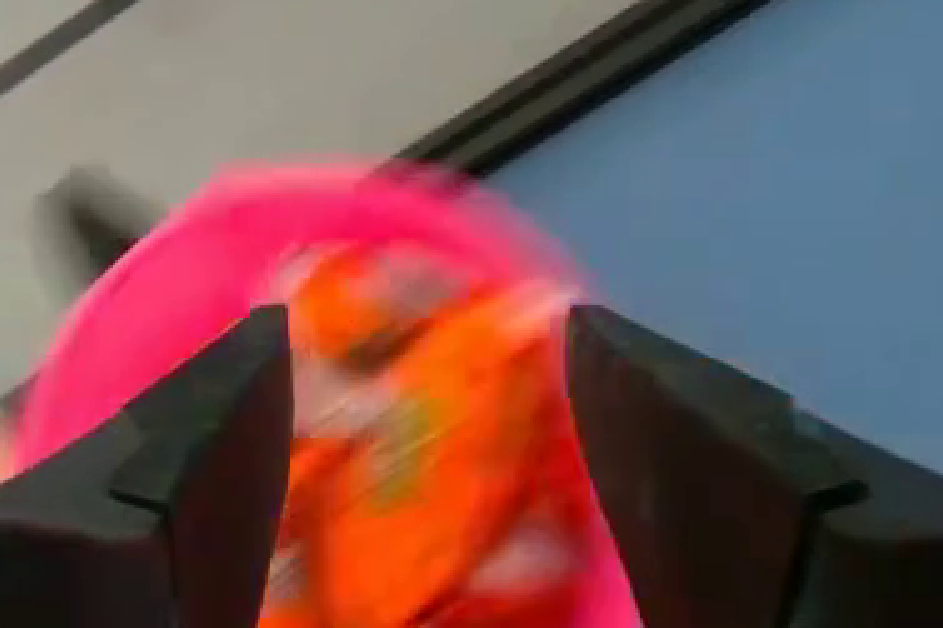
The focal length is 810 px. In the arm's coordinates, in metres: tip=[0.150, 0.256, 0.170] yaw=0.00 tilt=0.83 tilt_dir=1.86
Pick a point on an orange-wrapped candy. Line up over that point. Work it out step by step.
Orange-wrapped candy: at (413, 434)
Spot straight below the gripper: (503, 439)
Offset right in the image ≈ -0.019 m
Offset up in the image ≈ 0.002 m
Image right, in the arm's axes = (cos(yaw), sin(yaw)) = (cos(0.00), sin(0.00)) = (1.000, 0.000)
Image up, in the arm's axes = (-sin(yaw), cos(yaw)) = (0.000, 1.000)
Move = offset right × image right + offset up × image up = -0.019 × (1.000, 0.000) + 0.002 × (0.000, 1.000) = (-0.019, 0.002) m
New position = tip + move = (0.150, 0.256) + (-0.019, 0.002) = (0.131, 0.258) m
Length of the move = √((-0.019)² + 0.002²) = 0.019 m
Lined up before the move (within 0.02 m)? 0.019 < 0.02, so yes
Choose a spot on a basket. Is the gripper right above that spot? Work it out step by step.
Basket: at (138, 293)
Spot straight below the gripper: (503, 439)
Offset right in the image ≈ -0.090 m
Offset up in the image ≈ 0.041 m
Image right, in the arm's axes = (cos(yaw), sin(yaw)) = (cos(0.00), sin(0.00)) = (1.000, 0.000)
Image up, in the arm's axes = (-sin(yaw), cos(yaw)) = (0.000, 1.000)
Move = offset right × image right + offset up × image up = -0.090 × (1.000, 0.000) + 0.041 × (0.000, 1.000) = (-0.090, 0.041) m
New position = tip + move = (0.150, 0.256) + (-0.090, 0.041) = (0.060, 0.297) m
Length of the move = √((-0.090)² + 0.041²) = 0.099 m
Lined up (within 0.02 m)? 0.099 ≥ 0.02, so no
